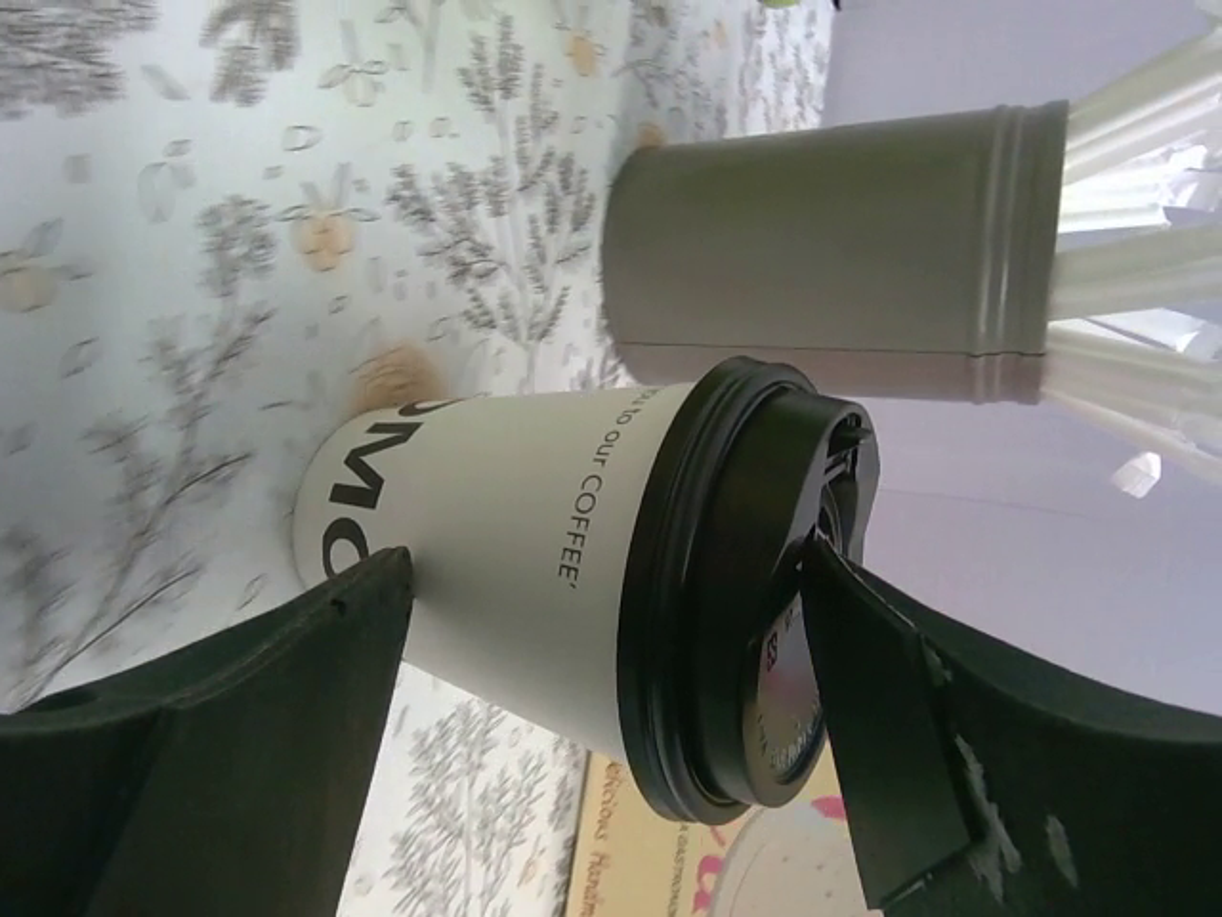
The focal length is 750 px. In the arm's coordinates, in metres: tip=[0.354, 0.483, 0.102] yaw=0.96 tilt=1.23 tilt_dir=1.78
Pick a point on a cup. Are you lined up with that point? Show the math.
Cup: pixel (604, 539)
Where the gripper would land, going straight down: (316, 525)
Gap right in the image ≈ -0.020 m (measured parallel to the ground, though from here the point appears right of the landing spot)
Gap up in the image ≈ 0.010 m
Image right, in the arm's axes = (cos(yaw), sin(yaw)) = (cos(0.96), sin(0.96)) = (0.574, 0.819)
Image up, in the arm's axes = (-sin(yaw), cos(yaw)) = (-0.819, 0.574)
Move = gap right · image right + gap up · image up = -0.020 · (0.574, 0.819) + 0.010 · (-0.819, 0.574) = (-0.020, -0.011) m
New position = tip + move = (0.354, 0.483) + (-0.020, -0.011) = (0.334, 0.472) m
Distance to move = √((-0.020)² + (-0.011)²) = 0.023 m
Lined up (within 0.02 m)? 0.023 ≥ 0.02, so no
